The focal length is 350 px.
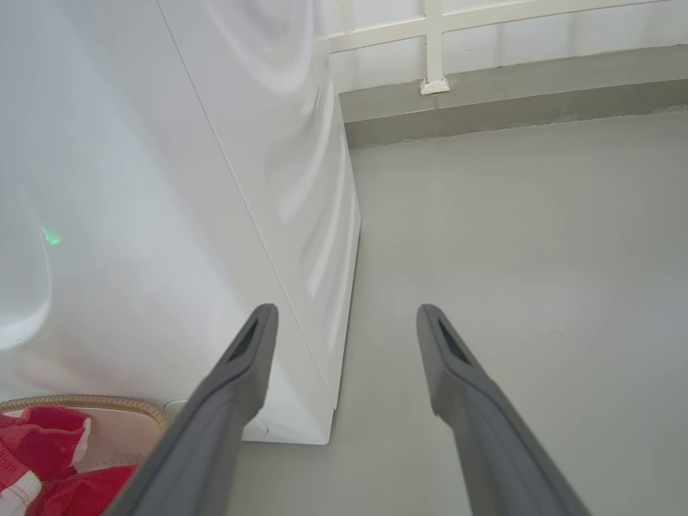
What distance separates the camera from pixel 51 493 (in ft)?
0.96

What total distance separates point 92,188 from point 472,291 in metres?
0.48

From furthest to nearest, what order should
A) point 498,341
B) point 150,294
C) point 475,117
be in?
point 475,117 > point 498,341 > point 150,294

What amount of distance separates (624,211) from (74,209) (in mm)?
716

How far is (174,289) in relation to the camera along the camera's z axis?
0.704 feet

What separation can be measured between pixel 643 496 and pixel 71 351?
529mm

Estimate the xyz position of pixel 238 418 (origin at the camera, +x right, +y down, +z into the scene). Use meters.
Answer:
(-0.022, 0.034, 0.073)

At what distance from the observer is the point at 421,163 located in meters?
0.79

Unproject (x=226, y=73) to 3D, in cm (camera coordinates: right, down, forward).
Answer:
(-6.9, -11.0, 20.4)

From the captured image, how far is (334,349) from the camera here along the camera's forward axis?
0.43 metres

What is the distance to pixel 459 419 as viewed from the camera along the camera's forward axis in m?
0.07

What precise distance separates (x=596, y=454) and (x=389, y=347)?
247 millimetres

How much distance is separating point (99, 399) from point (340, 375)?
27.4 cm

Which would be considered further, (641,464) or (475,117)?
(475,117)

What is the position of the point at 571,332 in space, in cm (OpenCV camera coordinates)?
(28.6, 9.4, 44.3)

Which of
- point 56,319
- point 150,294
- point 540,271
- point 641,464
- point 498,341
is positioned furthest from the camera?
point 540,271

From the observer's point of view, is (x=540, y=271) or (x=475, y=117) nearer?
(x=540, y=271)

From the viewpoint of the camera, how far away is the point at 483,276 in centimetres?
54.0

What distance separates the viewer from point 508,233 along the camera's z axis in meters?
0.59

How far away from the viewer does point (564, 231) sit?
56.7 cm

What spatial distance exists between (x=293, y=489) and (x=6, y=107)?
41.6cm

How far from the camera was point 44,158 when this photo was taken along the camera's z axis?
0.15 meters

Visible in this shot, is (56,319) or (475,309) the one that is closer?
(56,319)
